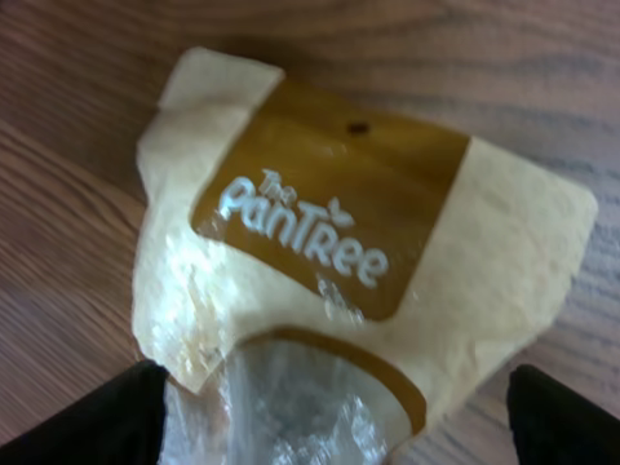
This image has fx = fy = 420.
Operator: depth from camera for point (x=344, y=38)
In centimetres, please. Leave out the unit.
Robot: 16.5
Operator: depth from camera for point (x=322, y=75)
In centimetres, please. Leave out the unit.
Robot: 16.8
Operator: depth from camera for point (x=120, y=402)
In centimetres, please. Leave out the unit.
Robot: 7.9
